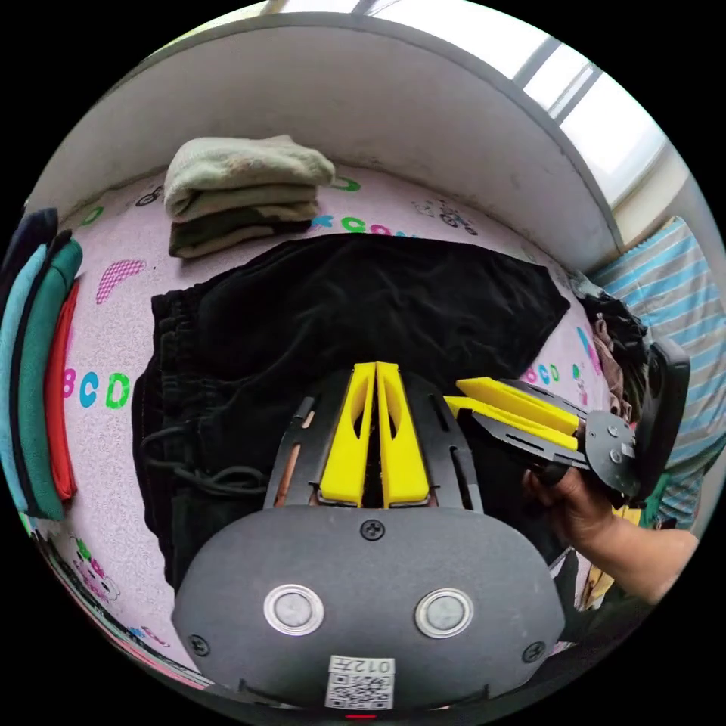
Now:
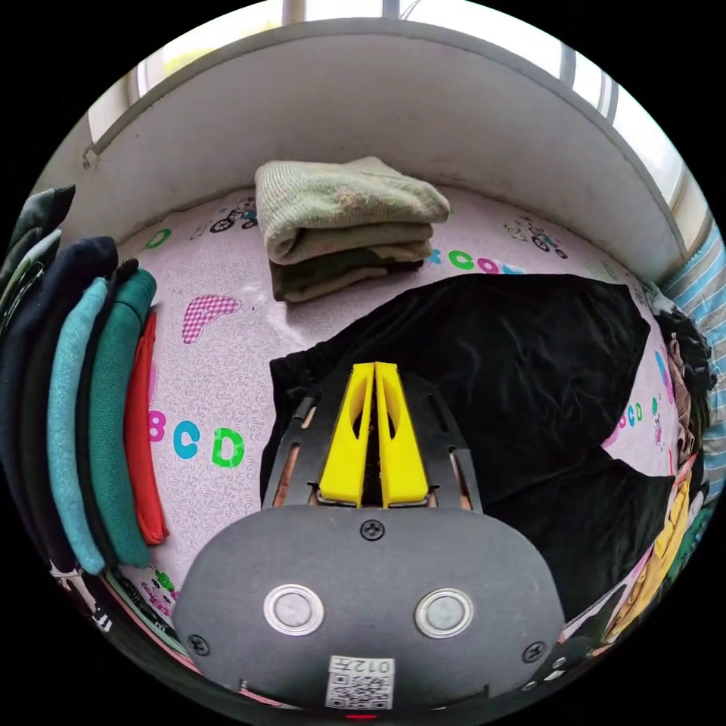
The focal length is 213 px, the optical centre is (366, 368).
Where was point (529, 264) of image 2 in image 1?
[429, 233]
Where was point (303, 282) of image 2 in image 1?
[195, 238]
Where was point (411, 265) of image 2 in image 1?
[297, 224]
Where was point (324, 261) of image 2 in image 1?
[213, 219]
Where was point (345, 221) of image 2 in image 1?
[231, 182]
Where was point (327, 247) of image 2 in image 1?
[215, 206]
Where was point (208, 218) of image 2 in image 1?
[137, 194]
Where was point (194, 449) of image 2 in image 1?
[94, 397]
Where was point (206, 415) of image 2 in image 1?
[105, 364]
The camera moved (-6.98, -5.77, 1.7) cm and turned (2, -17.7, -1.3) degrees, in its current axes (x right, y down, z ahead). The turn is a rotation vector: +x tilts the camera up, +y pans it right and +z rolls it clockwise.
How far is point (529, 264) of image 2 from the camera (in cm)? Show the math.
In image 1: (429, 233)
Lens distortion: too large to triangulate
Depth ≈ 31.1 cm
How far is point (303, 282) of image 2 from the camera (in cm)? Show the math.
In image 1: (195, 238)
Lens distortion: too large to triangulate
Depth ≈ 22.0 cm
